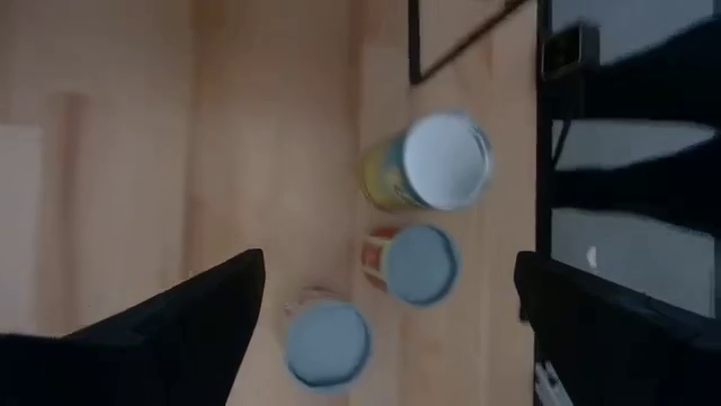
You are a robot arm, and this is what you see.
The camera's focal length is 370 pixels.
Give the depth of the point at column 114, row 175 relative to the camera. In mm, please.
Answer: 265
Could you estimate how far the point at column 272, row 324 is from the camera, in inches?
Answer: 11.7
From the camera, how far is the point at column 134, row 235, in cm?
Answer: 26.7
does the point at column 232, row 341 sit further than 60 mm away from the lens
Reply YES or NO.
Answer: YES
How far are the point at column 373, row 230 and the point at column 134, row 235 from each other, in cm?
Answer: 18.9
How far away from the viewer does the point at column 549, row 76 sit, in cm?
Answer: 38.0
